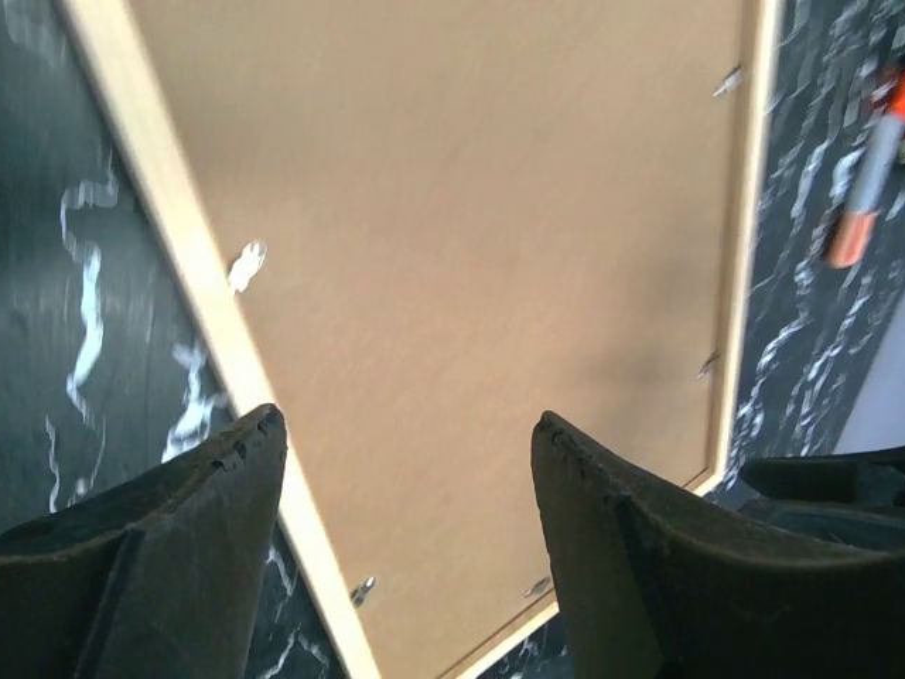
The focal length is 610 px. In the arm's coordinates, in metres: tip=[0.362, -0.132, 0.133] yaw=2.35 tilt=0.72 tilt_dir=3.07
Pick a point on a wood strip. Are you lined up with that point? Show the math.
Wood strip: pixel (99, 36)
Going straight down, the gripper lands at: (252, 294)
Error right in the picture ~ -0.038 m
Error up in the picture ~ 0.087 m
Picture right, in the arm's axes = (cos(yaw), sin(yaw)) = (cos(2.35), sin(2.35)) = (-0.703, 0.711)
Picture up, in the arm's axes = (-sin(yaw), cos(yaw)) = (-0.711, -0.703)
Move = error right * picture right + error up * picture up = -0.038 * (-0.703, 0.711) + 0.087 * (-0.711, -0.703) = (-0.035, -0.088) m
Target = tip + move = (0.362, -0.132) + (-0.035, -0.088) = (0.327, -0.220) m
Distance to move = sqrt((-0.035)**2 + (-0.088)**2) = 0.095 m
Lined up (within 0.02 m)? 0.095 >= 0.02, so no
